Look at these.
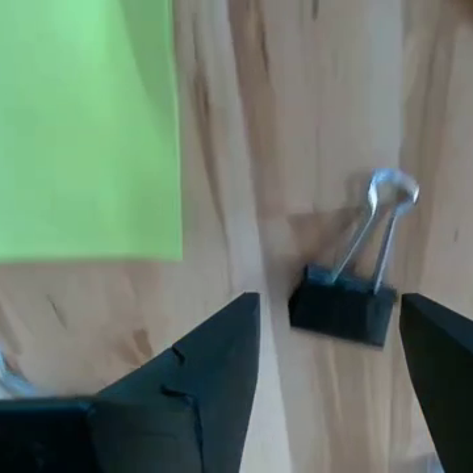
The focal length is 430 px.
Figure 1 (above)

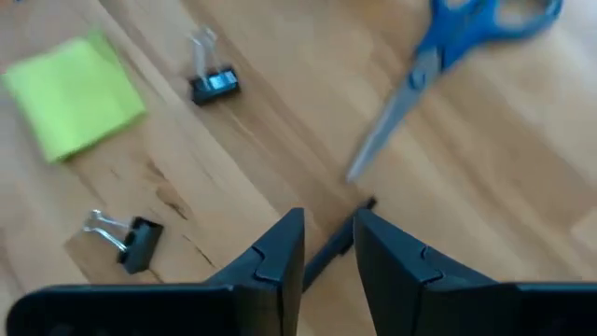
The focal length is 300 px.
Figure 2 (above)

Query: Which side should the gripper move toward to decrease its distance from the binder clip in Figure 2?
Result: Left
